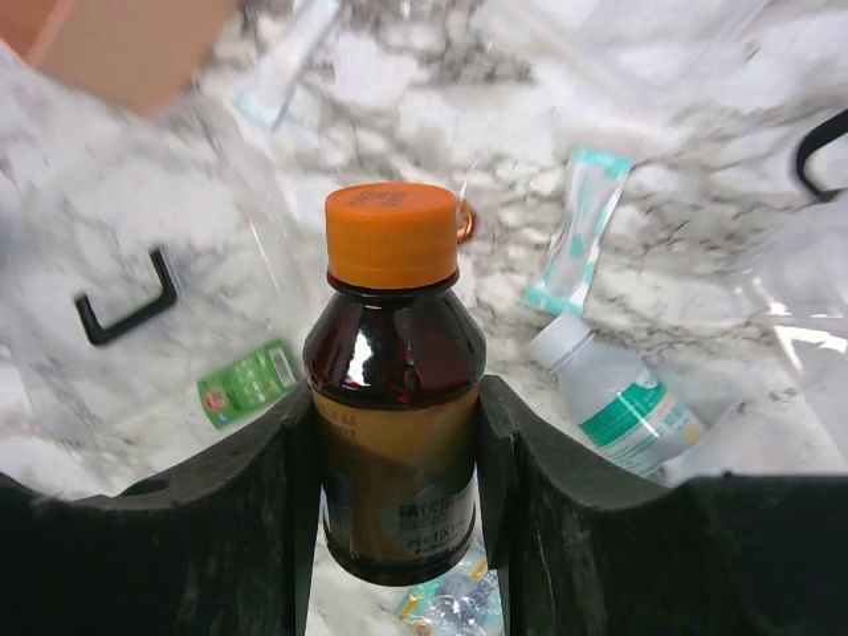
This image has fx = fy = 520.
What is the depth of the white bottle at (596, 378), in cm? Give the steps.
True size ~ 7.7 cm
Edge pixels: (547, 327), (670, 457)
Apparent size = sqrt((670 - 547)**2 + (457 - 327)**2) = 179 px
Depth = focal length * true size / apparent size = 520 * 7.7 / 179 = 22.4 cm
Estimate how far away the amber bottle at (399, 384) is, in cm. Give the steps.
True size ~ 3.7 cm
Edge pixels: (312, 384), (477, 384)
Apparent size = 477 - 312 = 165 px
Depth = focal length * true size / apparent size = 520 * 3.7 / 165 = 11.7 cm
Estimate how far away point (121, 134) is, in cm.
36.1
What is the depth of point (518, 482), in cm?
9.0
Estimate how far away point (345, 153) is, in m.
0.31
